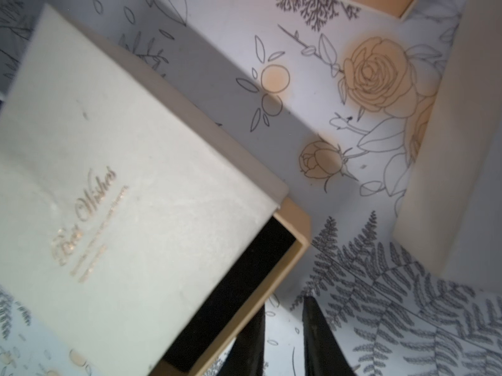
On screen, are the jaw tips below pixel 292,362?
No
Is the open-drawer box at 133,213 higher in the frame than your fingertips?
Yes
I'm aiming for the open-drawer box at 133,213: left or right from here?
Left
